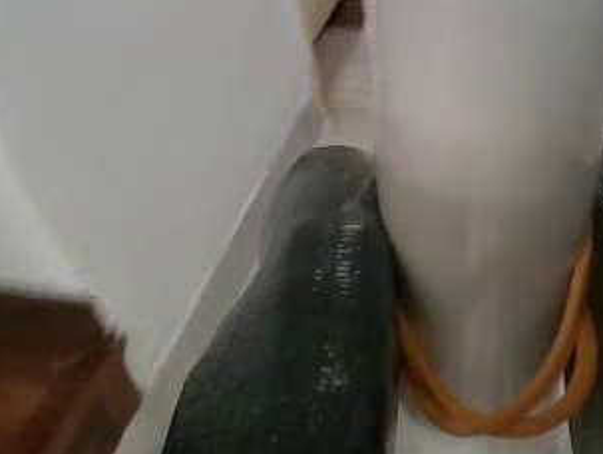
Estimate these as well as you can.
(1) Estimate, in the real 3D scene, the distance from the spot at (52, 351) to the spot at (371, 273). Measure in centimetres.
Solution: About 83.9 cm
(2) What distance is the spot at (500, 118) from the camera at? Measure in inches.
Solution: About 2.4 in
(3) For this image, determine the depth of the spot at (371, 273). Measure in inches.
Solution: About 2.8 in
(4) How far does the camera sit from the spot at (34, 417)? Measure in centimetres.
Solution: About 83.8 cm
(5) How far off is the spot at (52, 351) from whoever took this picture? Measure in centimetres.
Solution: About 86.4 cm
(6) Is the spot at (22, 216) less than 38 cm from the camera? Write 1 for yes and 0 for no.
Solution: 0
